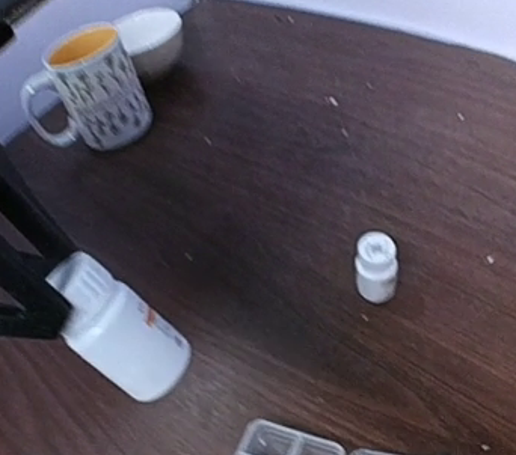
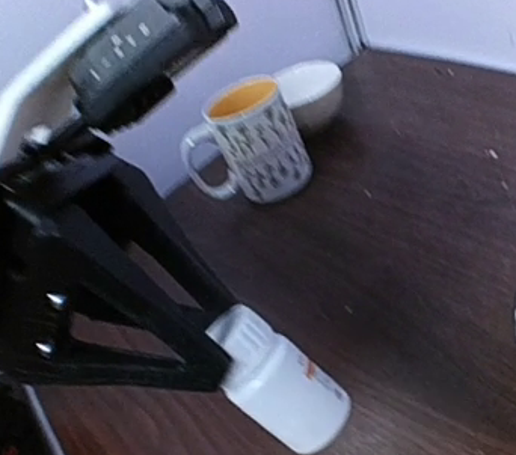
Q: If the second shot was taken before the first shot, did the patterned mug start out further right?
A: yes
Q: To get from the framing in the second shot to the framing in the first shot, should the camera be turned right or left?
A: right
